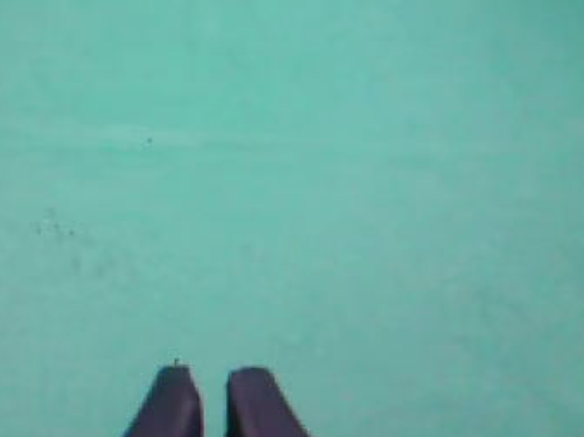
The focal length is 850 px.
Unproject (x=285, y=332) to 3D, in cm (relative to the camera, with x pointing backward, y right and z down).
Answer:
(-30.3, -0.2, 4.0)

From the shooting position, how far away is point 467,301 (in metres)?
0.32

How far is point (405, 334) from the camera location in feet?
1.00

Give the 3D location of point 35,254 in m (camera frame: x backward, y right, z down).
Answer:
(-0.331, -0.102, 0.015)

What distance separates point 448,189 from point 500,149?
0.04 m

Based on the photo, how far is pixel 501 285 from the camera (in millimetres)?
323

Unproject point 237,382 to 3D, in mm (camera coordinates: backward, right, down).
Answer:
(-111, -7, 21)

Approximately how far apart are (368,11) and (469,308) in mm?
229

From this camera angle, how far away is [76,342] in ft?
0.98

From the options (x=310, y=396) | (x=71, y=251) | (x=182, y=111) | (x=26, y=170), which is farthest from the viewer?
(x=182, y=111)

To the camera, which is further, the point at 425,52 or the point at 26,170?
the point at 425,52

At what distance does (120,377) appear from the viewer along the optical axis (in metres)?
0.29

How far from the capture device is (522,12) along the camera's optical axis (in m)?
0.48

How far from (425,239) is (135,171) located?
12.9cm

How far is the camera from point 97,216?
1.143 feet

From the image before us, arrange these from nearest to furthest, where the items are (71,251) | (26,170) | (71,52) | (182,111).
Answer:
(71,251) < (26,170) < (182,111) < (71,52)

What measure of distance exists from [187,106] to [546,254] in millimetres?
180

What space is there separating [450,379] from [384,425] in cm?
3.0

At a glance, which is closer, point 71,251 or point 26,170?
point 71,251

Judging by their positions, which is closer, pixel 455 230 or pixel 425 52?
pixel 455 230

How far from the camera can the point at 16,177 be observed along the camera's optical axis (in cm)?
36.7

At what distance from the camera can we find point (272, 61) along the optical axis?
0.44 meters

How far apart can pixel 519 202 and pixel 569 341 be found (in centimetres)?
7.3
